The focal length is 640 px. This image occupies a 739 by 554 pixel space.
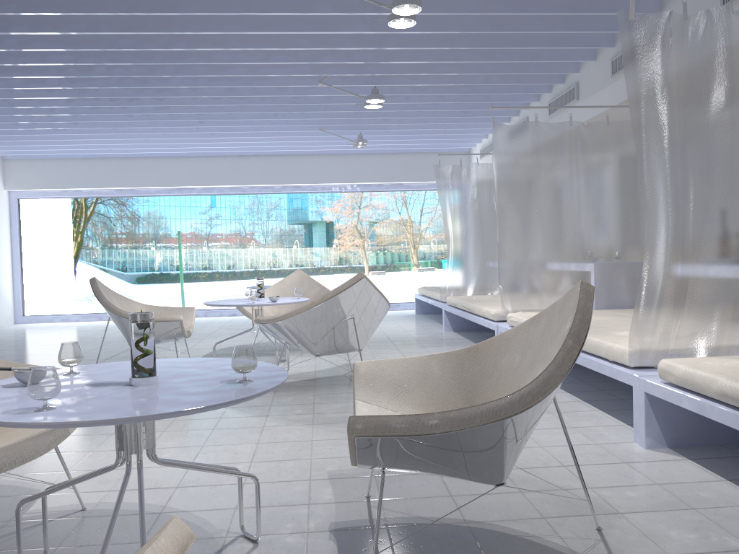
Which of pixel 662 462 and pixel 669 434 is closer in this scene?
pixel 662 462

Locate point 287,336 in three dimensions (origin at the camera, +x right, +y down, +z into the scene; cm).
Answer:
(-53, 39, 417)

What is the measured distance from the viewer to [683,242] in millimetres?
2779

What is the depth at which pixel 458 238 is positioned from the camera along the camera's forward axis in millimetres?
7145

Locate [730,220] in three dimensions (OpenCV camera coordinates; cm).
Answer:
(156, -24, 276)

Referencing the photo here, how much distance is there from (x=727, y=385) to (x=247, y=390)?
1.62 metres

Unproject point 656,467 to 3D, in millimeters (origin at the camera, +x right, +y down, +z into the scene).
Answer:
(1111, 740, 2479)

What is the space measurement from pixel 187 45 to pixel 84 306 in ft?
25.7

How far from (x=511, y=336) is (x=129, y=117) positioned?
246 inches

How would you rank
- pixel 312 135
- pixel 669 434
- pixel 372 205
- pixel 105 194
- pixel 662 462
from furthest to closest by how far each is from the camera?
pixel 372 205 > pixel 105 194 > pixel 312 135 > pixel 669 434 > pixel 662 462

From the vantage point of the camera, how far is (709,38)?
2737 mm

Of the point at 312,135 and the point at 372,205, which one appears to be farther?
the point at 372,205

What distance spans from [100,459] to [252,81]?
404 cm

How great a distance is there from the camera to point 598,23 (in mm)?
4686

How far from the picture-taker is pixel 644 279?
2823 millimetres

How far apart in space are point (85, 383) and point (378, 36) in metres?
3.94

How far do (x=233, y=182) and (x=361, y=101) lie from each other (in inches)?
144

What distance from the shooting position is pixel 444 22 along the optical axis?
460 centimetres

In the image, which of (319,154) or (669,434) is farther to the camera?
(319,154)

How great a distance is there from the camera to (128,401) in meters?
1.46

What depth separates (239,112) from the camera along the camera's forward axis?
22.7 ft

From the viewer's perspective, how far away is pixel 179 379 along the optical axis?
1.72 meters

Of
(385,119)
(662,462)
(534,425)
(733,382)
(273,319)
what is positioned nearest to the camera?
(534,425)
